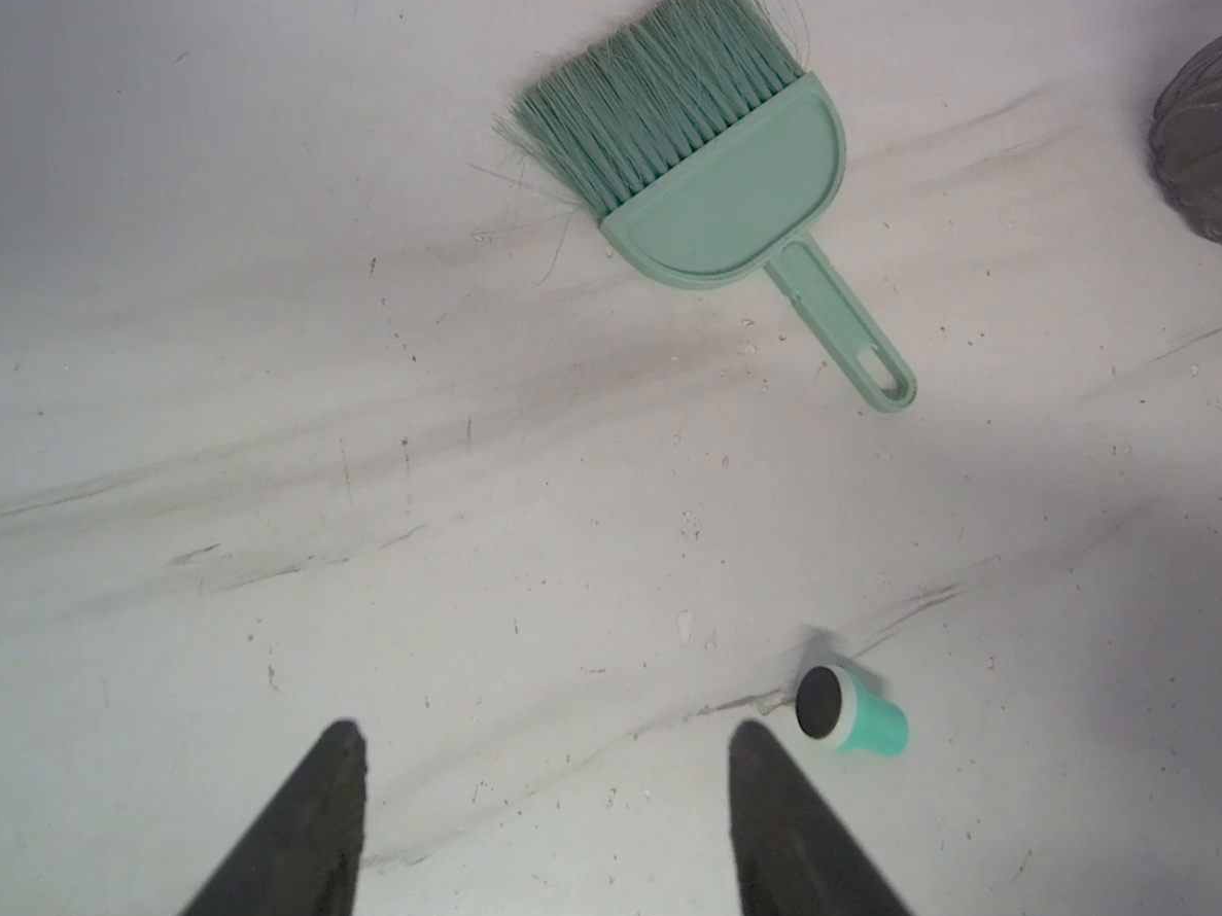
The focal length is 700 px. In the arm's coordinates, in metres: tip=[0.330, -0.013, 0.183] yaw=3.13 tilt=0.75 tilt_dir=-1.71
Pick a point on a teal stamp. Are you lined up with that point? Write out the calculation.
Teal stamp: pixel (851, 717)
Going straight down, the gripper lands at: (504, 650)
Offset right in the image ≈ 0.118 m
Offset up in the image ≈ -0.020 m
Image right, in the arm's axes = (cos(yaw), sin(yaw)) = (cos(3.13), sin(3.13)) = (-1.000, 0.012)
Image up, in the arm's axes = (-sin(yaw), cos(yaw)) = (-0.012, -1.000)
Move = offset right × image right + offset up × image up = 0.118 × (-1.000, 0.012) + (-0.020) × (-0.012, -1.000) = (-0.118, 0.021) m
Target = tip + move = (0.330, -0.013) + (-0.118, 0.021) = (0.212, 0.008) m
Distance to move = √((-0.118)² + 0.021²) = 0.120 m
Lined up (within 0.02 m)? 0.120 ≥ 0.02, so no
